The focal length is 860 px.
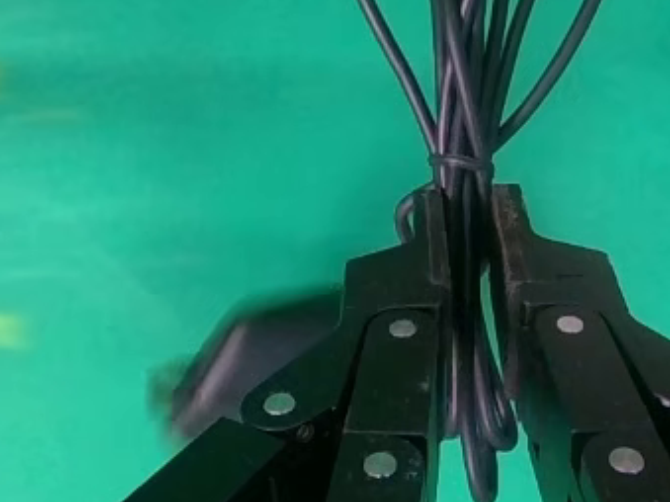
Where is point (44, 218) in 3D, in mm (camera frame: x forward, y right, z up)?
(298, -96, 11)

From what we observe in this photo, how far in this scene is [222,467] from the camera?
0.092 meters

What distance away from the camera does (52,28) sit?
288 mm

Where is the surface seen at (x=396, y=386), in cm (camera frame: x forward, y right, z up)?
(10.3, 0.7, -1.6)

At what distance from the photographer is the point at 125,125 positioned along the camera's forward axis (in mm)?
293

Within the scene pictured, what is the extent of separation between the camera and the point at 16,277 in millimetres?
300

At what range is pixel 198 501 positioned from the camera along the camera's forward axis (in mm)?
88

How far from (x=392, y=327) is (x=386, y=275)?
1.6 cm

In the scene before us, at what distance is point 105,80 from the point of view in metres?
0.291

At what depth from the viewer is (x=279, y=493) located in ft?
0.314

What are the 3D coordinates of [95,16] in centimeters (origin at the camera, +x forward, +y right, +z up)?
(28.7, -7.8, 7.7)

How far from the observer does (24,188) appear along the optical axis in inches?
11.71

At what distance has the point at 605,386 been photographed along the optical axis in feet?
0.324
